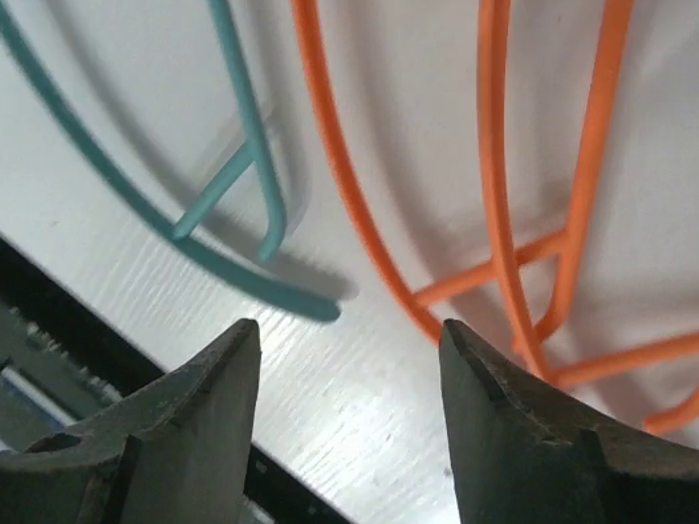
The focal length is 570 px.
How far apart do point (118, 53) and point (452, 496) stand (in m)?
0.231

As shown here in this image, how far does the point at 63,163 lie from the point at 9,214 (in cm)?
5.2

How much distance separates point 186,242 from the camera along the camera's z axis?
0.779 ft

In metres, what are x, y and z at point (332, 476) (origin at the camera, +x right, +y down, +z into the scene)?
(-0.008, 0.106, 0.280)

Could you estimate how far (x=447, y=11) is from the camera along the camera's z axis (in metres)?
0.167

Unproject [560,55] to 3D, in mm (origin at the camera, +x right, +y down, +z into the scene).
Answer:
(60, -59, 162)

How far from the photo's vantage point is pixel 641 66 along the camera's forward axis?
15.6 cm

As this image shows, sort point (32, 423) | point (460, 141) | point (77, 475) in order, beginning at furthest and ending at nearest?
point (32, 423) → point (460, 141) → point (77, 475)

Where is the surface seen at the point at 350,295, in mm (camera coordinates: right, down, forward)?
(1, 13, 226)

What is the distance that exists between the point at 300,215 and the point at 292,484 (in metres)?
0.163

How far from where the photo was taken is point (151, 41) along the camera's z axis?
8.14 inches

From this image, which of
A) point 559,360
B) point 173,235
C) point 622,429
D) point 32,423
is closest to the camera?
point 622,429

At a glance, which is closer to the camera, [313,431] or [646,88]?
[646,88]

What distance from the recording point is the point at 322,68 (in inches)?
6.82

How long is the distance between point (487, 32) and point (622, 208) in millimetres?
70

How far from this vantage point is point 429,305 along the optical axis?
0.211 m

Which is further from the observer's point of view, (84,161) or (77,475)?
(84,161)

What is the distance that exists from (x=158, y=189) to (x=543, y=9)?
159 millimetres

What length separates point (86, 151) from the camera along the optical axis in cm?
22.9

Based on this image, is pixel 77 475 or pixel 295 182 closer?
pixel 77 475

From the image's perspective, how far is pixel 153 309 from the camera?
272 mm

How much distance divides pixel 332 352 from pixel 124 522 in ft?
0.601

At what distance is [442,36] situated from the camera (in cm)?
17.1
